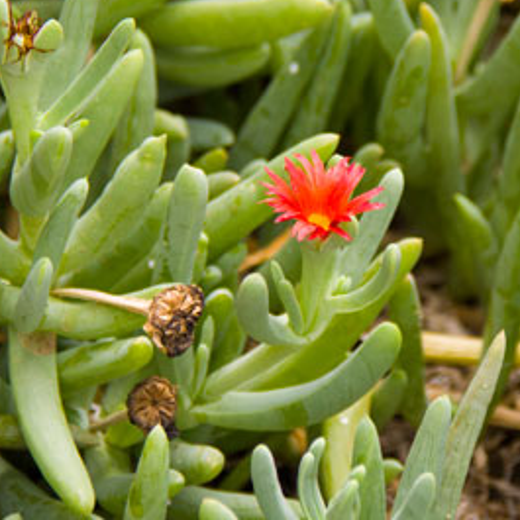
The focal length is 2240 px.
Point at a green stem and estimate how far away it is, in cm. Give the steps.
Position in the image: (316, 279)
Endpoints: (309, 330), (322, 242)
Apparent size = sqrt((322 - 309)**2 + (330 - 242)**2) = 89 px
True size ~ 1.6 cm
Depth = focal length * true size / apparent size = 2240 * 1.6 / 89 = 40.3 cm
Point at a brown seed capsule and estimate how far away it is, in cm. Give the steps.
Position in the image: (175, 318)
Endpoints: (163, 350), (189, 285)
Apparent size = sqrt((189 - 163)**2 + (350 - 285)**2) = 70 px
True size ~ 1.2 cm
Depth = focal length * true size / apparent size = 2240 * 1.2 / 70 = 38.4 cm
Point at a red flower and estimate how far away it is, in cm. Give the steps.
Position in the image: (318, 197)
Endpoints: (265, 189), (381, 205)
Apparent size = sqrt((381 - 265)**2 + (205 - 189)**2) = 117 px
True size ~ 2.0 cm
Depth = focal length * true size / apparent size = 2240 * 2.0 / 117 = 38.3 cm
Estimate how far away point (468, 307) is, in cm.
49.9
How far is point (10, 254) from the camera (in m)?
0.401
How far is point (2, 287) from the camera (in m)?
0.397
